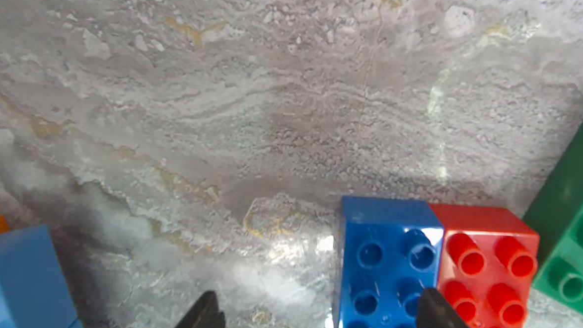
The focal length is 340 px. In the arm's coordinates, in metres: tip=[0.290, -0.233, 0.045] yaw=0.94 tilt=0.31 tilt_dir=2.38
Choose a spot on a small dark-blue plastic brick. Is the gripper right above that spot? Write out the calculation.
Small dark-blue plastic brick: pixel (385, 283)
Going straight down, the gripper lands at: (318, 242)
Error right in the image ≈ 0.022 m
Error up in the image ≈ -0.004 m
Image right, in the arm's axes = (cos(yaw), sin(yaw)) = (cos(0.94), sin(0.94)) = (0.590, 0.808)
Image up, in the arm's axes = (-sin(yaw), cos(yaw)) = (-0.808, 0.590)
Move = error right * image right + error up * image up = 0.022 * (0.590, 0.808) + (-0.004) * (-0.808, 0.590) = (0.016, 0.015) m
Target = tip + move = (0.290, -0.233) + (0.016, 0.015) = (0.306, -0.218) m
Distance to move = sqrt(0.016^2 + 0.015^2) = 0.022 m
Lined up (within 0.02 m)? 0.022 >= 0.02, so no
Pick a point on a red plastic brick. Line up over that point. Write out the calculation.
Red plastic brick: pixel (487, 270)
Going straight down, the gripper lands at: (318, 242)
Error right in the image ≈ 0.055 m
Error up in the image ≈ -0.001 m
Image right, in the arm's axes = (cos(yaw), sin(yaw)) = (cos(0.94), sin(0.94)) = (0.590, 0.808)
Image up, in the arm's axes = (-sin(yaw), cos(yaw)) = (-0.808, 0.590)
Move = error right * image right + error up * image up = 0.055 * (0.590, 0.808) + (-0.001) * (-0.808, 0.590) = (0.033, 0.044) m
Target = tip + move = (0.290, -0.233) + (0.033, 0.044) = (0.323, -0.189) m
Distance to move = sqrt(0.033^2 + 0.044^2) = 0.055 m
Lined up already (within 0.02 m)? 0.055 >= 0.02, so no
